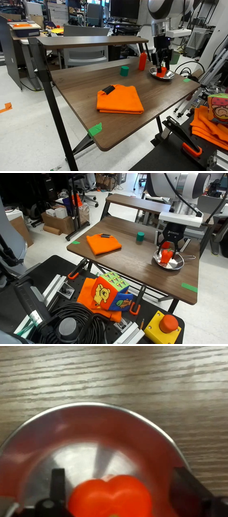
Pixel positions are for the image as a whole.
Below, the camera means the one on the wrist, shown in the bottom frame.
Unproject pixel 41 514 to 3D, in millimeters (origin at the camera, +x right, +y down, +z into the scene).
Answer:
(-28, 32, 111)

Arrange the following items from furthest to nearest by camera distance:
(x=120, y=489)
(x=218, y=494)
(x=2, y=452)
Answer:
(x=218, y=494) → (x=2, y=452) → (x=120, y=489)

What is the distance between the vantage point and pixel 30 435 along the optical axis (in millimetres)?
200

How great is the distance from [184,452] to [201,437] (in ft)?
0.051

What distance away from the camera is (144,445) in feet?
0.669

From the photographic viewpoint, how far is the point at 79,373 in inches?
8.78

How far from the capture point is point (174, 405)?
0.224 m

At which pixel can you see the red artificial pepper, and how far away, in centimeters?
(129, 497), 16.7 centimeters

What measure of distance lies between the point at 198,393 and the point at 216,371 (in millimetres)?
20

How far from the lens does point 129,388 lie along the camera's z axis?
0.734ft

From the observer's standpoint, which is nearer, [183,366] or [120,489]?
[120,489]

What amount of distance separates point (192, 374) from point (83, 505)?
12.6 centimetres

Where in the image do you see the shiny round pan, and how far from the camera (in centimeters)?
(85, 423), 20.6 centimeters

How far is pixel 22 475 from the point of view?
20.5 centimetres

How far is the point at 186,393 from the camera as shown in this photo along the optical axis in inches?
8.88

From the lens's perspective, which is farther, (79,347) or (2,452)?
(79,347)

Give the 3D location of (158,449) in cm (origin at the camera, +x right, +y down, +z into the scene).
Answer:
(2.8, 1.2, 19.9)

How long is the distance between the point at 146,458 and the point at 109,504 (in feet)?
0.176

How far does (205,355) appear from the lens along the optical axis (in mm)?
230
